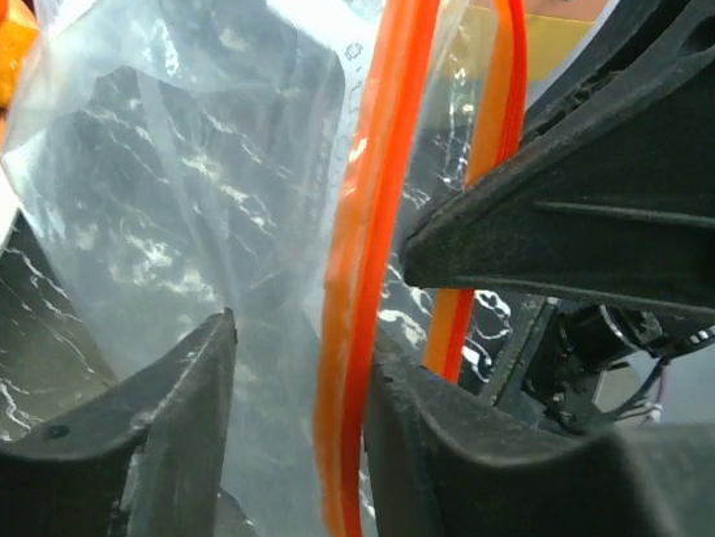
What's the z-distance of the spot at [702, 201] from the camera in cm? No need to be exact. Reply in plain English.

Roughly 14 cm.

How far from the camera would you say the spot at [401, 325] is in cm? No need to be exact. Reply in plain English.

About 50 cm from the camera.

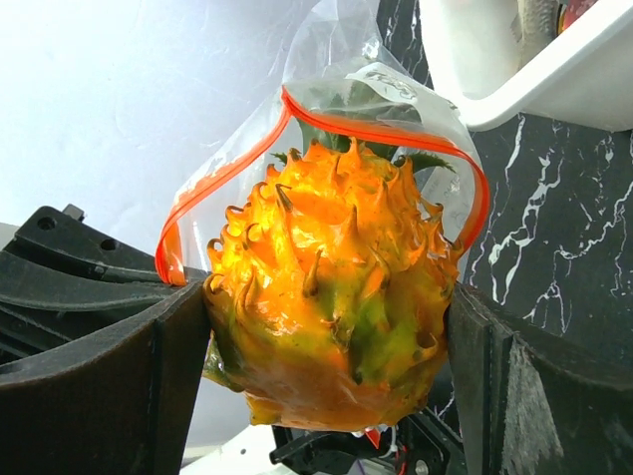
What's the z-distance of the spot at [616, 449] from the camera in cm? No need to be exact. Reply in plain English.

Roughly 6 cm.

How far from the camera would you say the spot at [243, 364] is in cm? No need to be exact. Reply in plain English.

About 13 cm from the camera.

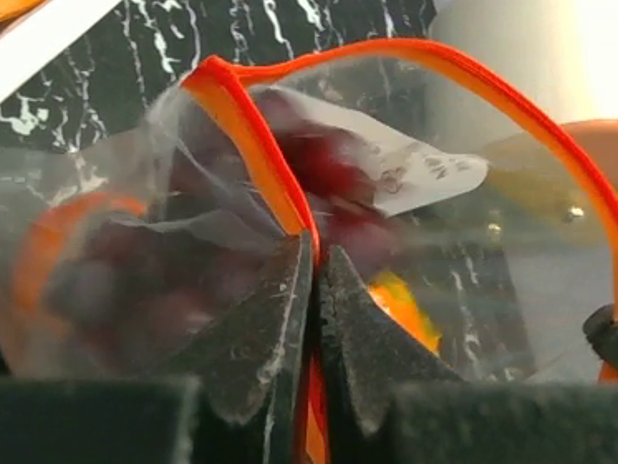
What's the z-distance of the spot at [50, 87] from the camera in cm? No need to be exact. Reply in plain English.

Roughly 41 cm.

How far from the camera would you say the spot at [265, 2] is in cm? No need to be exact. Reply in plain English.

About 57 cm from the camera.

